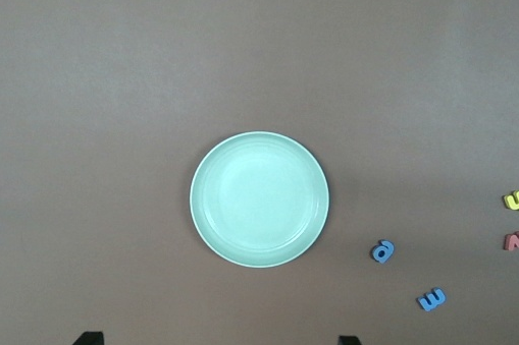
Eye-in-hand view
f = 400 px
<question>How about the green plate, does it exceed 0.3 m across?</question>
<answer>no</answer>
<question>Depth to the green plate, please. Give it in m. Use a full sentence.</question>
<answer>Relative to the camera, the green plate sits at a depth of 0.587 m.</answer>
